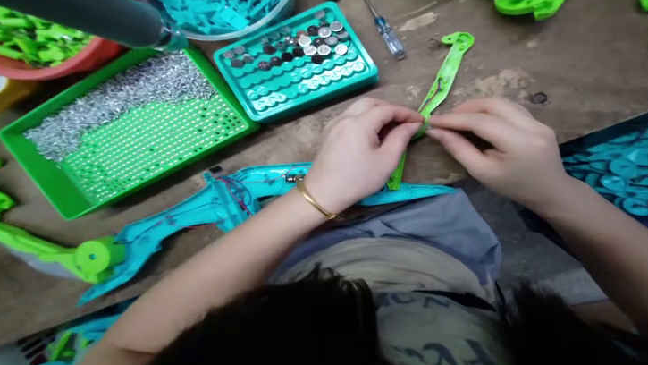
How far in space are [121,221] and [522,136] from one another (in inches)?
17.42

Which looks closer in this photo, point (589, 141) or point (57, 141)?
point (57, 141)

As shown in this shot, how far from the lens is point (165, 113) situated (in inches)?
12.19

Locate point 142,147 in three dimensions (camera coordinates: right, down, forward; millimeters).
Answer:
(-199, -54, 329)

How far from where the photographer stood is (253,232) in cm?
23.5

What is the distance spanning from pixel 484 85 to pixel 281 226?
24.0 centimetres

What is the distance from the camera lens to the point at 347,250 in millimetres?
380

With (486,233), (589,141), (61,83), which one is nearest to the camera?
(61,83)

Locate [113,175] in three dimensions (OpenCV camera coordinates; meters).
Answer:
(-0.237, -0.015, 0.351)

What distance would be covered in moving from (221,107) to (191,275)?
0.650 ft

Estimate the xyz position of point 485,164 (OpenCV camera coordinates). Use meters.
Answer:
(0.122, -0.018, 0.202)

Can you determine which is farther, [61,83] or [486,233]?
[486,233]

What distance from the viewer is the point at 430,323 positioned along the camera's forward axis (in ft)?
0.75

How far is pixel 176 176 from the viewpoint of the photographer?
0.34m

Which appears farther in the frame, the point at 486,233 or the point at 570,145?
the point at 570,145

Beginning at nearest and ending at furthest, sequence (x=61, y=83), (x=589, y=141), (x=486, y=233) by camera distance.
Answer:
(x=61, y=83), (x=486, y=233), (x=589, y=141)

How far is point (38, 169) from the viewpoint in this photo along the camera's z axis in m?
0.34

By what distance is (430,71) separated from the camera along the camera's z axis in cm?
24.4

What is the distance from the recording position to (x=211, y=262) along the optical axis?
9.75 inches

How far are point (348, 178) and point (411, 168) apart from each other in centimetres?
10.6

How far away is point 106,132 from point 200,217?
0.17 meters

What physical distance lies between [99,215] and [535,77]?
52.0cm

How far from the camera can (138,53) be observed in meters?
0.28
